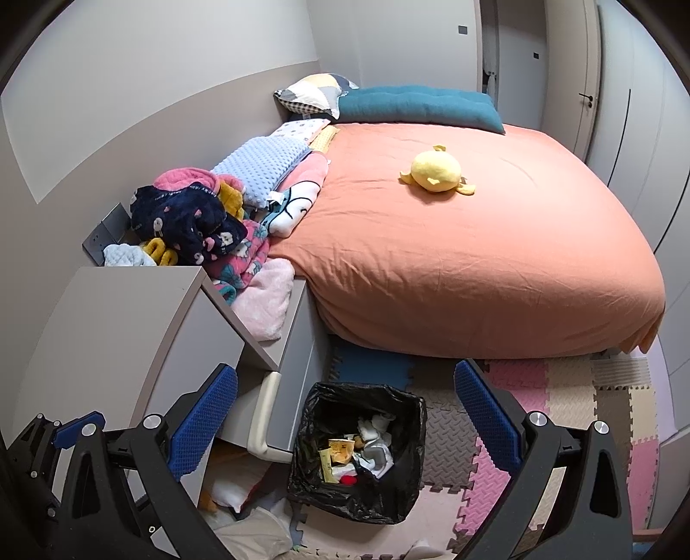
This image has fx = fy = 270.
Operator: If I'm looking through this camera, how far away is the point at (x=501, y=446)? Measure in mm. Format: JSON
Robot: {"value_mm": 65}
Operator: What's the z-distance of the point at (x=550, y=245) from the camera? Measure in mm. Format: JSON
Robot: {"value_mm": 647}
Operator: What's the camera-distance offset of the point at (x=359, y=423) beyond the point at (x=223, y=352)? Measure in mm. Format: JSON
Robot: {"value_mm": 415}
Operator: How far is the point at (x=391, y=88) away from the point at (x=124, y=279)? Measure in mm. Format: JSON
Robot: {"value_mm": 1896}
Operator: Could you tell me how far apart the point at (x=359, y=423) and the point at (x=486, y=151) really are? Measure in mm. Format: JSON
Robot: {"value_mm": 1354}
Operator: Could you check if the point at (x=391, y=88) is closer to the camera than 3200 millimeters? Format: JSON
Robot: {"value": true}
